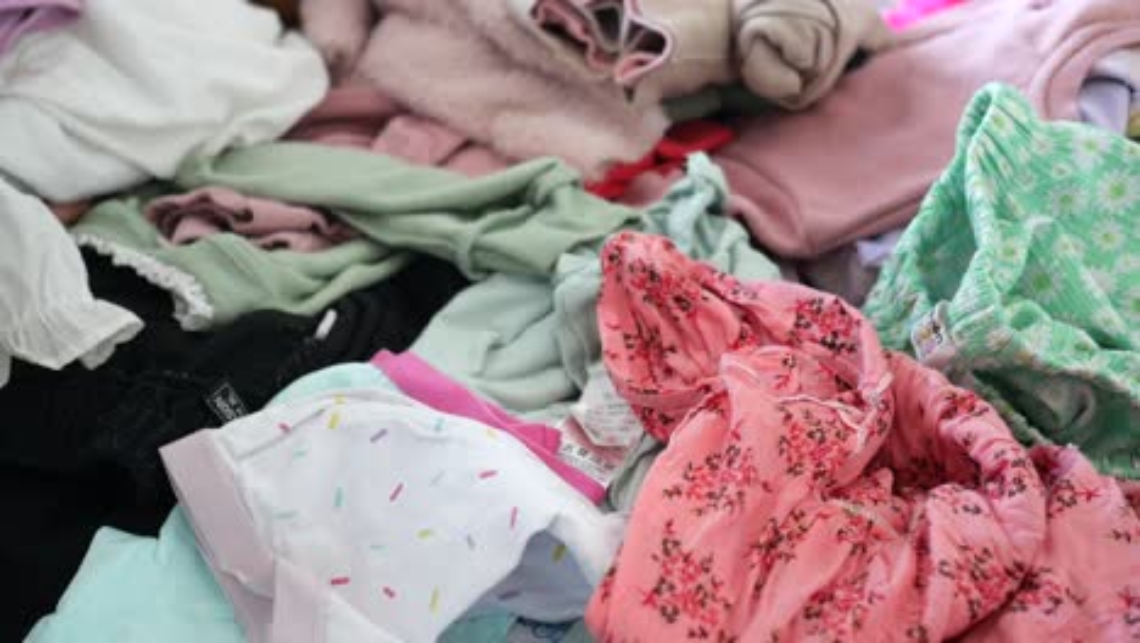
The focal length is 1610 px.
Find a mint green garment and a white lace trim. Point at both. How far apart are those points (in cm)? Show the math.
Mint green garment: at (371, 208), depth ≈ 103.9 cm
White lace trim: at (159, 276), depth ≈ 98.7 cm
Difference in the image plane ≈ 13.1 cm
Depth difference = 103.9 − 98.7 = 5.2 cm
Total distance = √(difference in the image plane² + depth difference²) = √(13.1² + 5.2²) = 14.1 cm
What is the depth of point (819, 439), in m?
0.847
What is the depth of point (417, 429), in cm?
86.5
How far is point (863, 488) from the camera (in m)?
0.860
